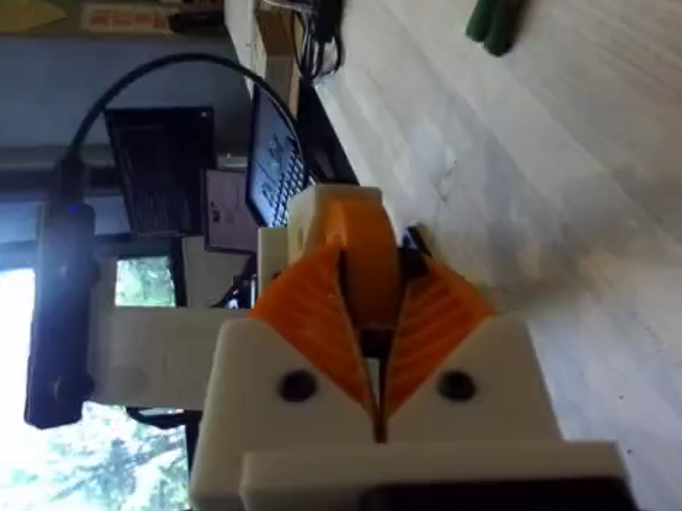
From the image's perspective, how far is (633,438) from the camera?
0.292m

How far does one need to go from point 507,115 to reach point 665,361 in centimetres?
20.2

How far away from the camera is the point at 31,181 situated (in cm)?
226.4

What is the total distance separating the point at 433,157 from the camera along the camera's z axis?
0.500 meters

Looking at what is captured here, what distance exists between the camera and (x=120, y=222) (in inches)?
102.07

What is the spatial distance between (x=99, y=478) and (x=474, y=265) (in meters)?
2.628

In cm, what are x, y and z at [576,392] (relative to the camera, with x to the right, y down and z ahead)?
(15.0, 8.8, 33.4)

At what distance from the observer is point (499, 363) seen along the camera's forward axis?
14.6 cm

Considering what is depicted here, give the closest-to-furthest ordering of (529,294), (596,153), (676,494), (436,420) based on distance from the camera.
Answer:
(436,420), (676,494), (596,153), (529,294)

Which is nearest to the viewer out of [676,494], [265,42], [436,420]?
[436,420]

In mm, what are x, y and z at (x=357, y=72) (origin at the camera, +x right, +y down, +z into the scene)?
(22, -238, 685)

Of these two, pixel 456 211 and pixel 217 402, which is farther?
pixel 456 211

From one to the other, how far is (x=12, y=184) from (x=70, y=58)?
0.621m

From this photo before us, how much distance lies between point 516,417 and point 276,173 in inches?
37.78

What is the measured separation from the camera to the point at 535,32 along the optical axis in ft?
1.147

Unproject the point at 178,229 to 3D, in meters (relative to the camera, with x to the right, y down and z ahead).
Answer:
(-0.583, -0.095, 1.951)

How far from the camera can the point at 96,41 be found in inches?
75.77

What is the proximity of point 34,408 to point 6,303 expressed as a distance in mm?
2473

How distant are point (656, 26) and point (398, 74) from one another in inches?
12.80

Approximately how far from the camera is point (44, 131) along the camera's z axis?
2221 mm

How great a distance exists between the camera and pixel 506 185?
0.391m

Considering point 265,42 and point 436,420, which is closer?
point 436,420

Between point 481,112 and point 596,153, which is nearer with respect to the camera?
point 596,153
